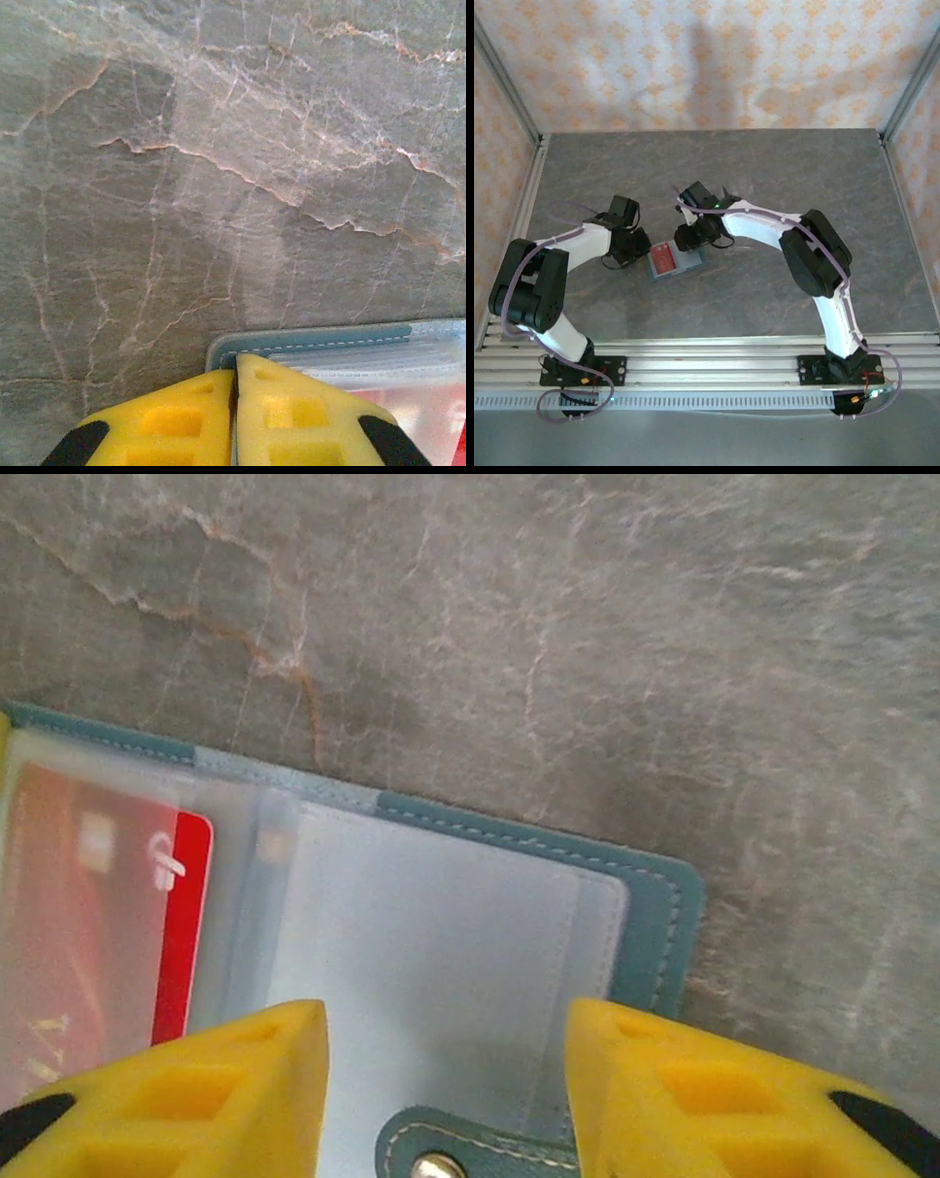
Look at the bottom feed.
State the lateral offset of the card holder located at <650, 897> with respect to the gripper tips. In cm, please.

right 3.5

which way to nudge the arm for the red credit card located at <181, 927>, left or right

left

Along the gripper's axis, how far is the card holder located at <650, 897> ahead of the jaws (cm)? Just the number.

1.7

